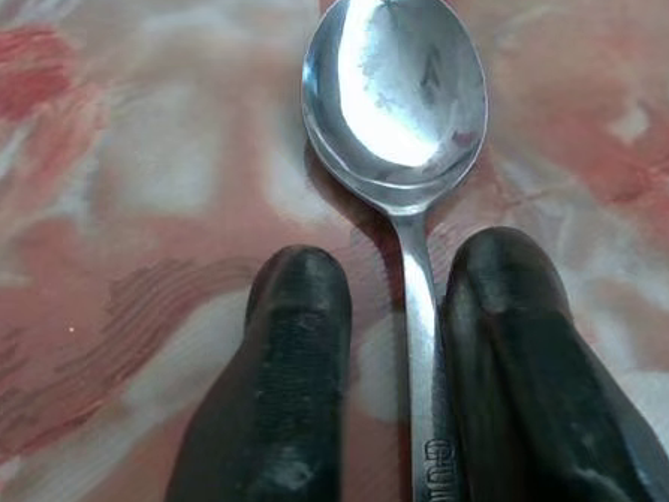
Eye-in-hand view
What is the depth value of the spoon at column 397, row 98? Measure in centimeters. Tell me briefly.

12.9 cm.

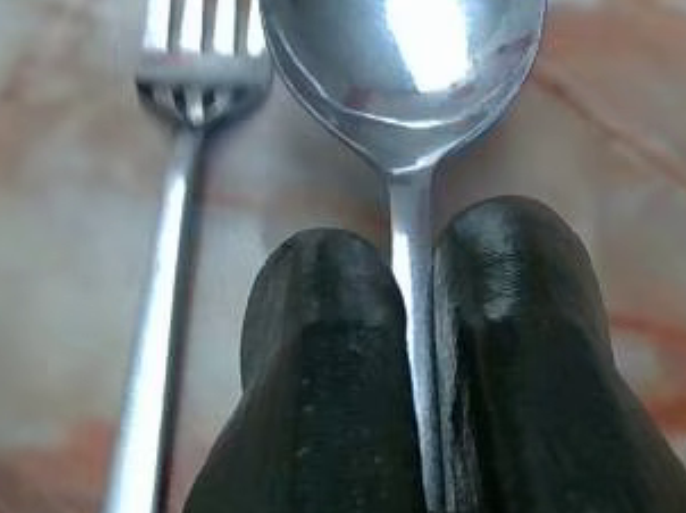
What is the depth value of the fork at column 182, row 139? Measure in centimeters. Tell me briefly.

14.5 cm.

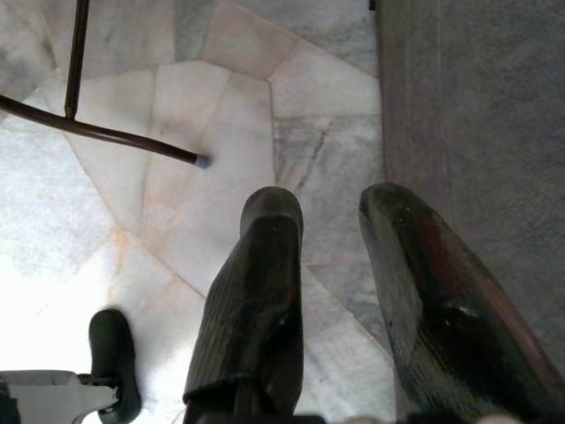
What is the depth value of the table leg at column 97, row 133? Measure in centimeters. Tell me briefly.

58.0 cm.

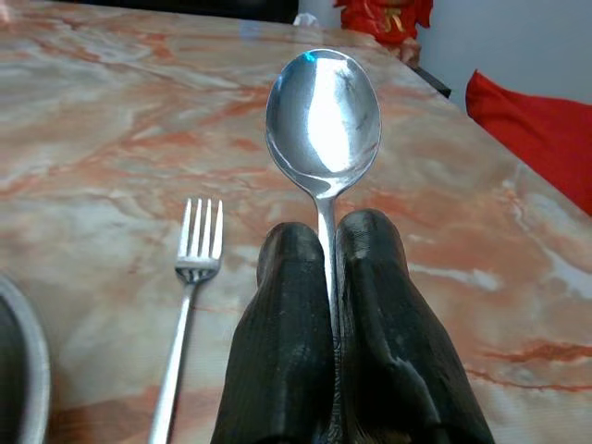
What is the depth value of the shiny metal spoon at column 322, row 116? Measure in centimeters. Tell me briefly.

12.7 cm.

